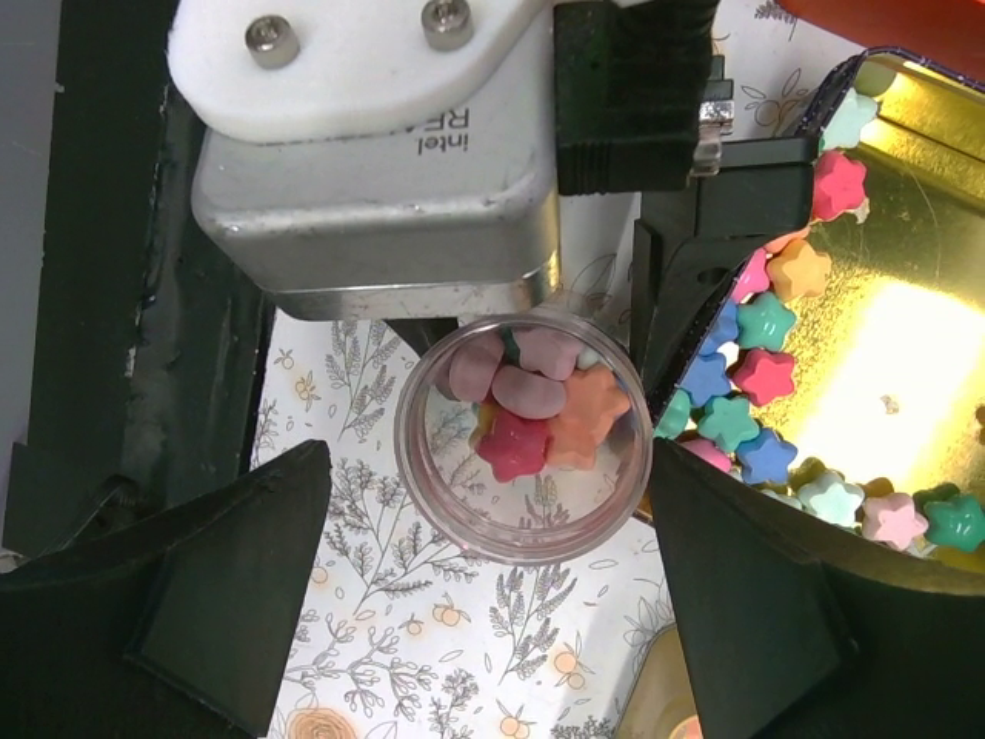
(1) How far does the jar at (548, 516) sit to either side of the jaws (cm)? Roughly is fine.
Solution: Right: 2 cm
